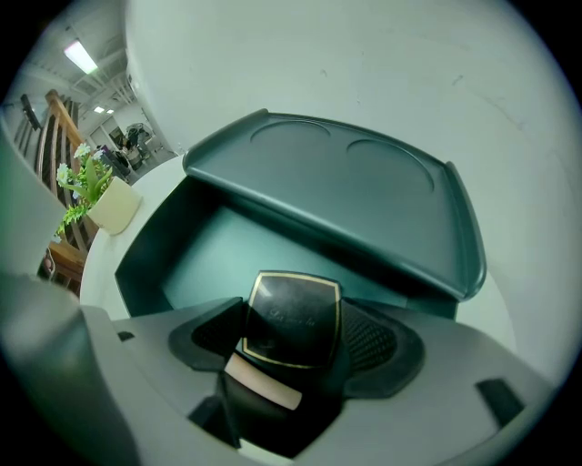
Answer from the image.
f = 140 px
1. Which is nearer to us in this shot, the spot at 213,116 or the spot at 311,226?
spot at 311,226
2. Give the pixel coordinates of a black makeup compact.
288,310
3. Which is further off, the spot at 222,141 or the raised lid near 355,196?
spot at 222,141
